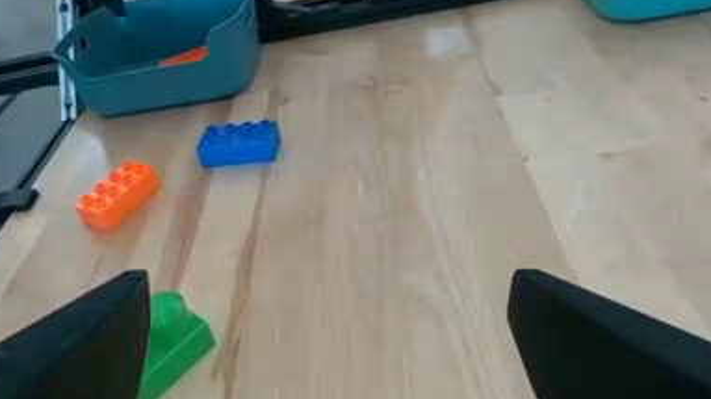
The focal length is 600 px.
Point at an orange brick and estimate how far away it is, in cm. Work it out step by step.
Position in the image: (117, 195)
Endpoints: (84, 224), (152, 168)
Apparent span = sqrt((152 - 84)^2 + (224 - 168)^2) = 88 px
Actual span ≈ 6.6 cm
Depth = focal length * actual span / apparent span = 600 * 6.6 / 88 = 45.0 cm
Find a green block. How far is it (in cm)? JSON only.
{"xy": [180, 333], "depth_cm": 31.8}
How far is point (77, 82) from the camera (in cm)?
59.0
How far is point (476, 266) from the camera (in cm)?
33.7
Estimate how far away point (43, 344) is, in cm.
7.4
